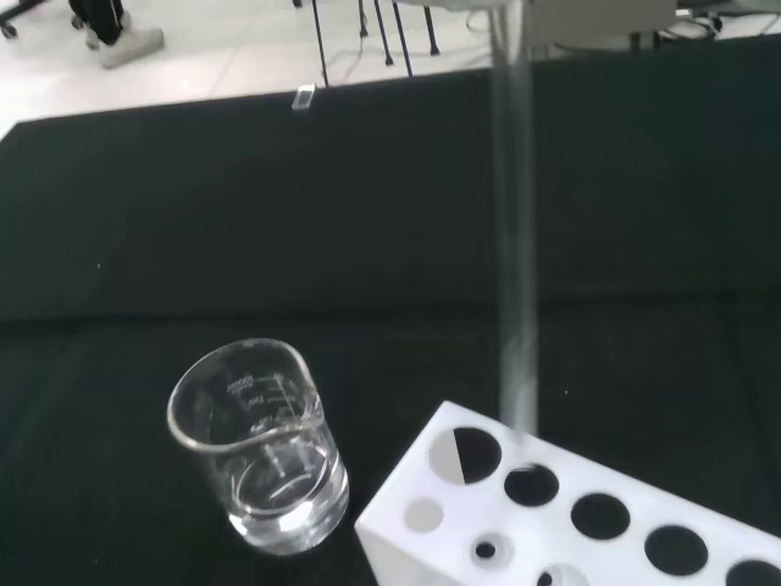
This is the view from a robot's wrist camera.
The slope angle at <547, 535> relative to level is 2°.
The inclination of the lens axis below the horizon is 42°.
